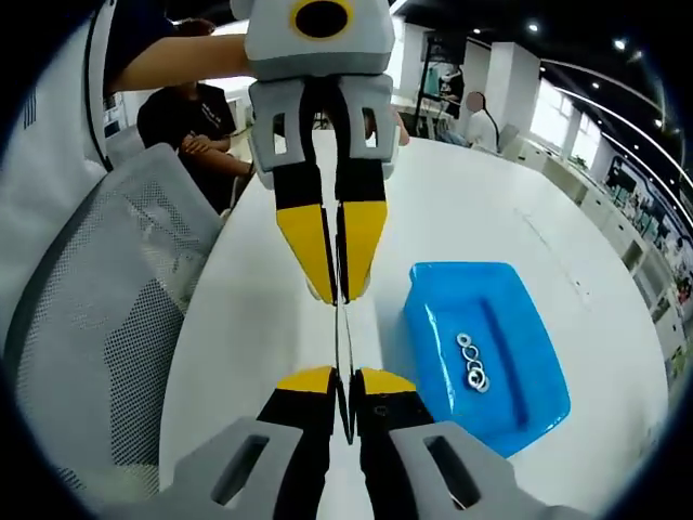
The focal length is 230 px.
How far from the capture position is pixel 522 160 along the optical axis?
2384 millimetres

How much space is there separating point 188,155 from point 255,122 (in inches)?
28.59

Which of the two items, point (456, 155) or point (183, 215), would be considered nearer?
point (183, 215)

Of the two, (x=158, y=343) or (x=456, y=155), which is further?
(x=456, y=155)

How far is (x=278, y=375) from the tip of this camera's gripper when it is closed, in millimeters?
78

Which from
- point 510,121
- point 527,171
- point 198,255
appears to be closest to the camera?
point 198,255

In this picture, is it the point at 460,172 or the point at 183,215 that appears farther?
the point at 460,172

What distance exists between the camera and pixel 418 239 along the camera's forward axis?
29.7cm

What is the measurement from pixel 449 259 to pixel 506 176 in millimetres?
560

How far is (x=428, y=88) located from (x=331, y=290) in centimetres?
205.0

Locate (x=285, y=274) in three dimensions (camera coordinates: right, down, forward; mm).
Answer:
(-68, 10, 241)

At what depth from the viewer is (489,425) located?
0.133 meters

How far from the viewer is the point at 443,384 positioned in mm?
129

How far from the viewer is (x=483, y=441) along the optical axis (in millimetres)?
123

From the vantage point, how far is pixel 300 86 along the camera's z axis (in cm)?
9.7

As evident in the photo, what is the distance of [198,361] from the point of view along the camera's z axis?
6.36 inches

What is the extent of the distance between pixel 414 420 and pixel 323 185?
38.1 cm

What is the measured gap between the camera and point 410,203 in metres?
0.364

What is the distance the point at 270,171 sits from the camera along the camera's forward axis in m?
0.099

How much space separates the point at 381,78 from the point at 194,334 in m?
0.256

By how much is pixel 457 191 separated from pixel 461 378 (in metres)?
0.383

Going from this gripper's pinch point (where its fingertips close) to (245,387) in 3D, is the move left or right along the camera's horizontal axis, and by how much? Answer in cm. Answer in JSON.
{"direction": "left", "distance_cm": 8.8}

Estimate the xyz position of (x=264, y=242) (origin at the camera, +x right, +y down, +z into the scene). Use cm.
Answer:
(-10.5, -3.0, 27.5)

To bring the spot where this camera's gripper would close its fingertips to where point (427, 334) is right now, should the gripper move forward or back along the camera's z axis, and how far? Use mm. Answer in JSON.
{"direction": "forward", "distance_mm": 34}

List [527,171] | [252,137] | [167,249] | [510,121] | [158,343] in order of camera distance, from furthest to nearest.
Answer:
[510,121]
[527,171]
[167,249]
[158,343]
[252,137]

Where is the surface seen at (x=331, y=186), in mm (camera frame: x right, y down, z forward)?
(-29, -138, 385)

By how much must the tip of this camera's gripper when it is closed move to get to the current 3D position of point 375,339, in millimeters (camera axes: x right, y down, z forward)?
(20, 4, 71)
